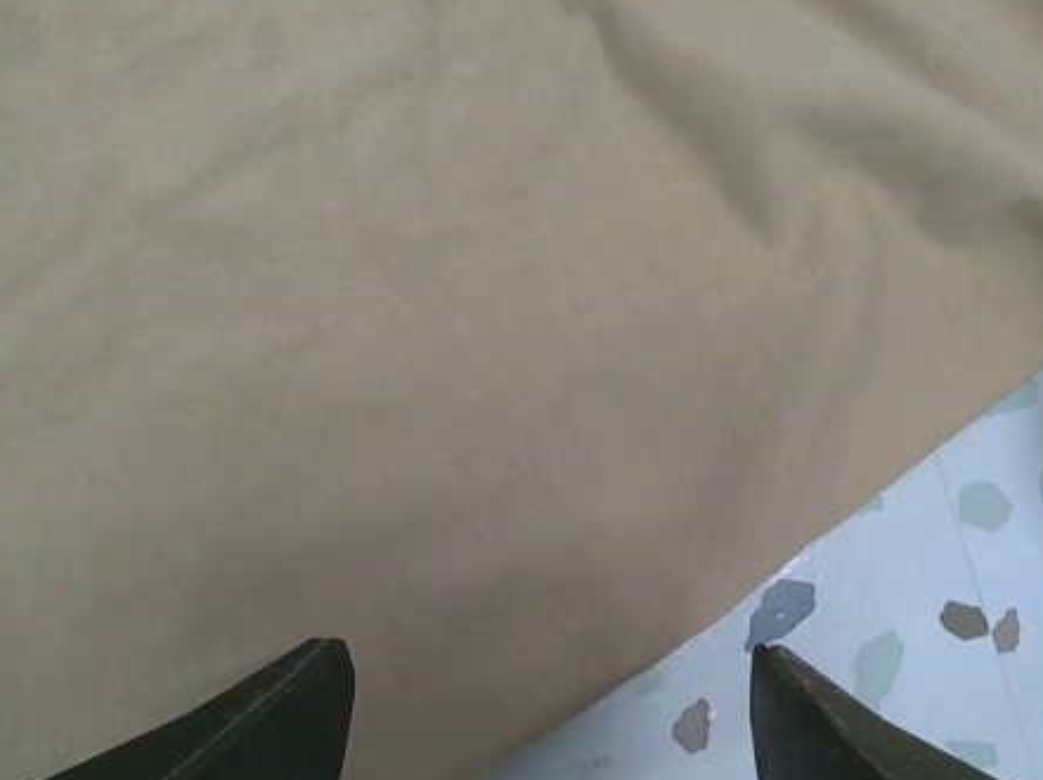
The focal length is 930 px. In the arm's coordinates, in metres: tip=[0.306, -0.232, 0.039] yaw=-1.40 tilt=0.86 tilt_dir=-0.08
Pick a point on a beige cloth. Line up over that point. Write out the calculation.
Beige cloth: at (445, 303)
Spot straight below the gripper: (513, 638)
Offset right in the image ~ -0.014 m
Offset up in the image ~ 0.062 m
Image right, in the arm's axes = (cos(yaw), sin(yaw)) = (cos(-1.40), sin(-1.40)) = (0.170, -0.985)
Image up, in the arm's axes = (-sin(yaw), cos(yaw)) = (0.985, 0.170)
Move = offset right * image right + offset up * image up = -0.014 * (0.170, -0.985) + 0.062 * (0.985, 0.170) = (0.059, 0.024) m
Target = tip + move = (0.306, -0.232) + (0.059, 0.024) = (0.365, -0.208) m
Length of the move = sqrt(0.059**2 + 0.024**2) = 0.064 m
Lined up already (within 0.02 m)? 0.064 >= 0.02, so no
